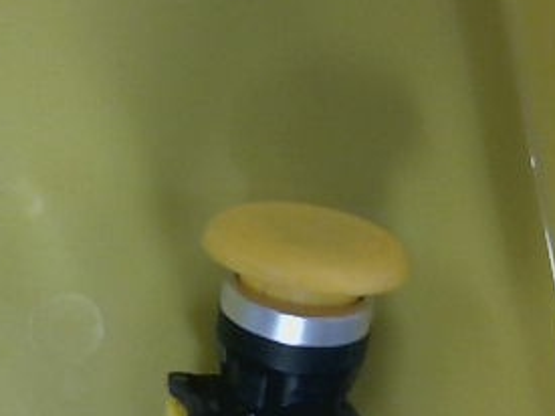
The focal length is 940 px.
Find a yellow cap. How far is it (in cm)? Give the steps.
Pixel: (303, 255)
Endpoints: (210, 255), (406, 255)
Span in the image = 406 - 210 = 196 px
Physical span ≈ 3.7 cm
Distance from the camera = focal length × physical span / span in the image = 940 × 3.7 / 196 = 17.7 cm
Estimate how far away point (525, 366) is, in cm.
21.6
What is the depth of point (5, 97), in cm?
19.4
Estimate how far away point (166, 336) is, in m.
0.206
